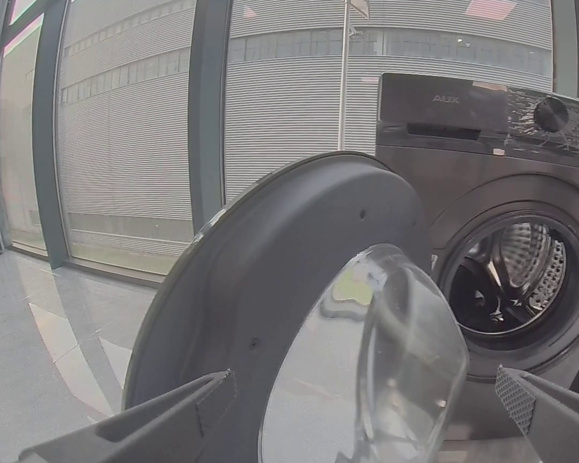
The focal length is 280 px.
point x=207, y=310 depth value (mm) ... 146
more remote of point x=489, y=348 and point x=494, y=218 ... point x=489, y=348
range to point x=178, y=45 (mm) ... 1137
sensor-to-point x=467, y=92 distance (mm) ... 352
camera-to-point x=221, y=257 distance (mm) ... 151
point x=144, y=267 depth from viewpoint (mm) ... 1522
